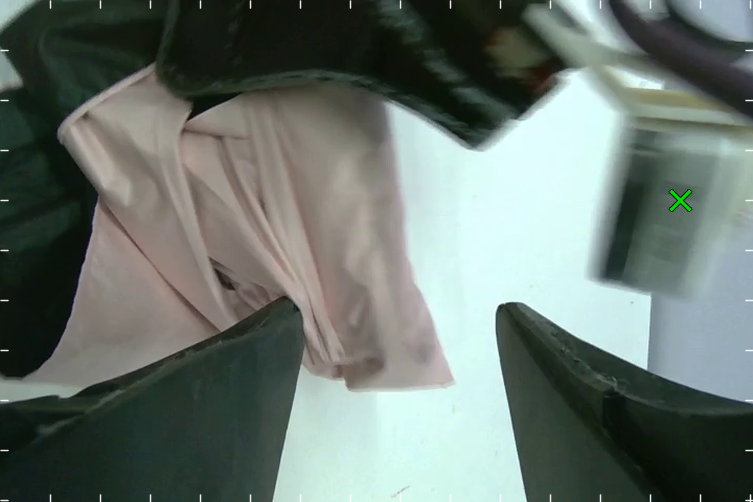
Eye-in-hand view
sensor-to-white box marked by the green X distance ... 4.0 inches
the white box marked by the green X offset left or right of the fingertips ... 2.5 inches right
